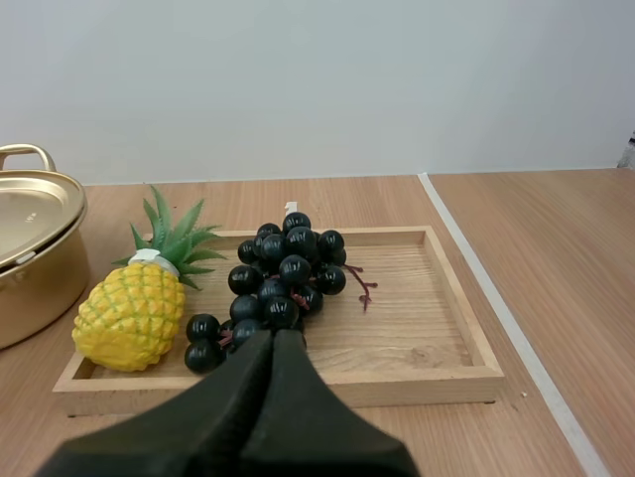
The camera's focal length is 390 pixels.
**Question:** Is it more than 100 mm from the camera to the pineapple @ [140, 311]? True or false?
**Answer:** True

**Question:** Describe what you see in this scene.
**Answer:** A shallow wooden tray sits on a wood-grain table, holding a yellow toy-like pineapple with green leaves and a bunch of dark grapes. To the left is part of a gold-colored pot with a lid, and a pale strip runs along the table to the right. Black gripper fingers reach in from the bottom, in front of a plain light wall.

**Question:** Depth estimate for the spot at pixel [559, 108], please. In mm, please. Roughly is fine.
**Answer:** About 445 mm

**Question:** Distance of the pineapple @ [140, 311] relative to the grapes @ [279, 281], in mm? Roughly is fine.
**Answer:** About 85 mm

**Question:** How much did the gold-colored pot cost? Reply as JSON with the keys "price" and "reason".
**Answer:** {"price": null, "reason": "The photo doesn't show what the pot cost, so I can't tell."}

